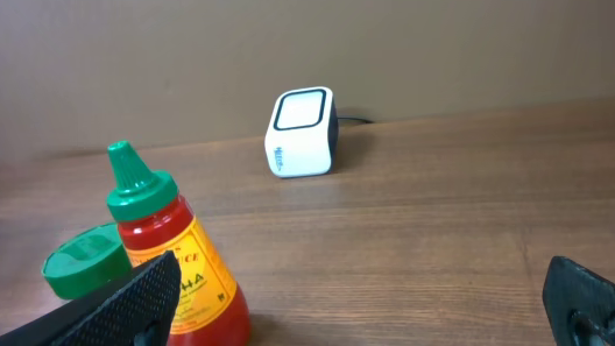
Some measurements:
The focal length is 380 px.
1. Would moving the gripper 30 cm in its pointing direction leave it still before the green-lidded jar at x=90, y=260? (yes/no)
no
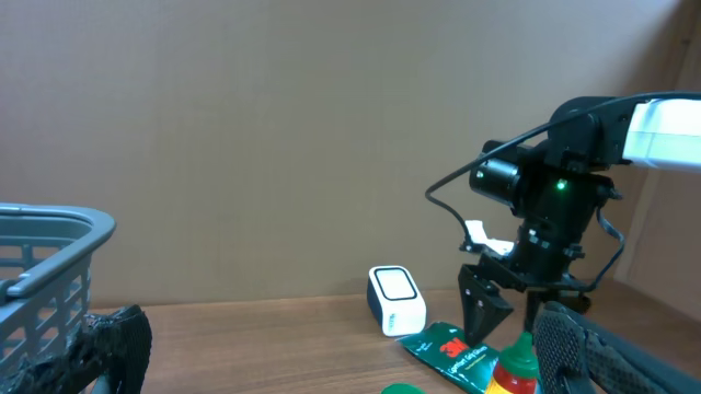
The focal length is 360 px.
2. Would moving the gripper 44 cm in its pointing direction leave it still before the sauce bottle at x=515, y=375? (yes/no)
no
